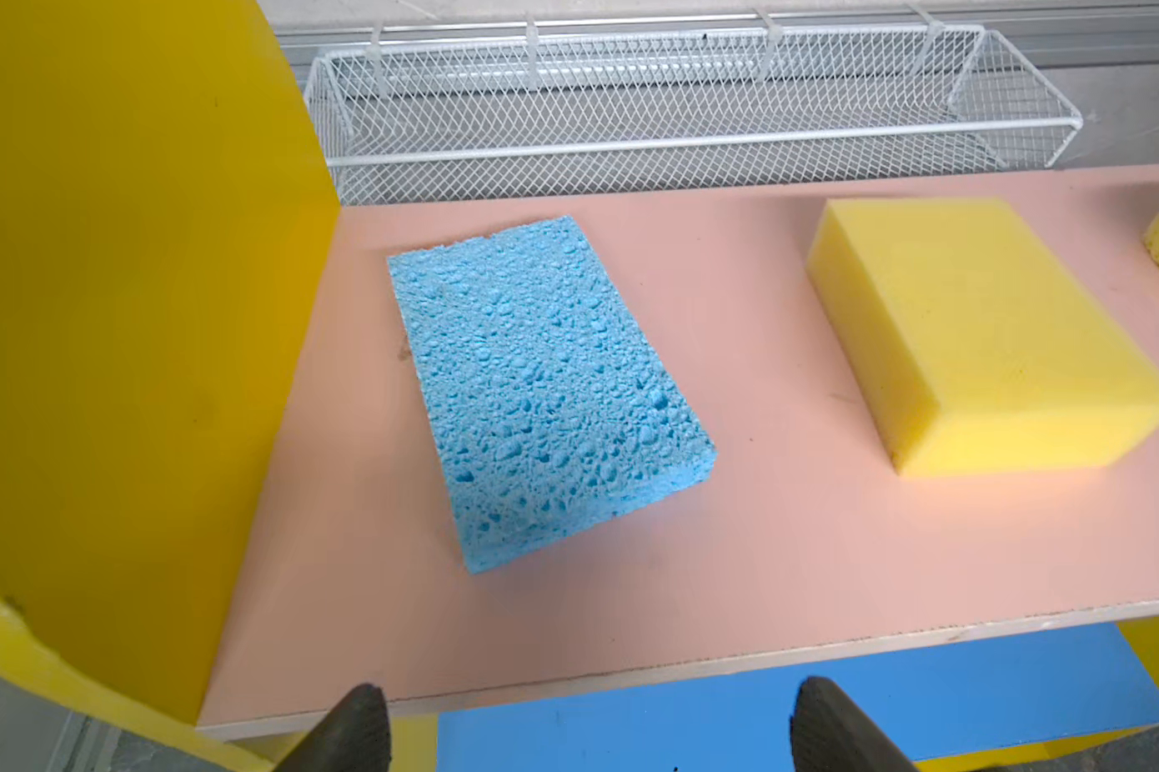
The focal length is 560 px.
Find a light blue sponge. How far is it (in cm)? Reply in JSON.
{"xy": [538, 383], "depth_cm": 17.4}
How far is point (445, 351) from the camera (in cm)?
18.4
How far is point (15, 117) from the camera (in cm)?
9.6
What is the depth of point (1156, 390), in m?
0.15
